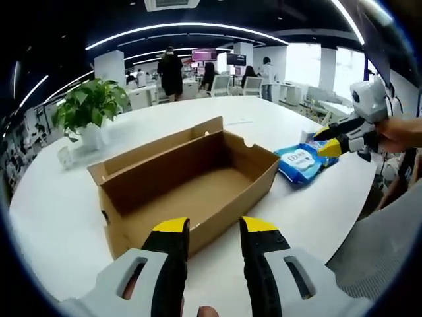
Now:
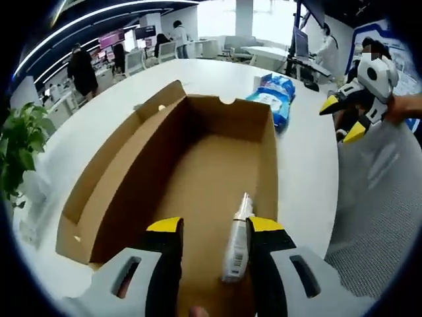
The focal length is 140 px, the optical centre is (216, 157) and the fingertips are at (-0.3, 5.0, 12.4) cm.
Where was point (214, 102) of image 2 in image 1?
[240, 142]
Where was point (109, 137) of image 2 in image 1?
[164, 137]
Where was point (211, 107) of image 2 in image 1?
[237, 146]
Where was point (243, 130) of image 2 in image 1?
[256, 174]
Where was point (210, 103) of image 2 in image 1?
[237, 142]
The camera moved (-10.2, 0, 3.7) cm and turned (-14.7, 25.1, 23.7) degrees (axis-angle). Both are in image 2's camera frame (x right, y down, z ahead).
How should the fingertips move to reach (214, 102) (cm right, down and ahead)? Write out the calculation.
Match in image 1: (240, 142)
Lens distortion: small
Corrected for the turn = (240, 142) rotated by (14.7, -25.1, -23.7) degrees = (161, 107)
Disparity in x = 161 - 214 = -53 px
Pixels from centre = 161 - 216 = -55 px
Depth = (focal length * move right - pixels from centre * move ahead) / disparity = (140 * (-10.2) - (-55) * 3.7) / (-53) = (-1428 - (-203.5)) / (-53) = -1224.5 / (-53) = 23.1 cm
Right of the camera ~ -0.3 cm
Down from the camera ~ -9.7 cm
From the fingertips = (right, down, depth) - fingertips = (-0.3, -9.7, 23.1) - (-0.3, 5.0, 12.4) = (0.0, -14.7, 10.7) cm
Would the fingertips close on that exact spot? no
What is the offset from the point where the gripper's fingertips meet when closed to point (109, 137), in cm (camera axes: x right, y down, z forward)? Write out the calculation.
Match in image 1: (164, 137)
Lens distortion: too large to triangulate
Estimated depth ~ 22.9 cm
Right of the camera ~ -22.6 cm
Down from the camera ~ -4.2 cm
From the fingertips = (right, down, depth) - fingertips = (-22.6, -4.2, 22.9) - (-0.3, 5.0, 12.4) = (-22.3, -9.2, 10.5) cm
Would the fingertips close on that exact spot? no
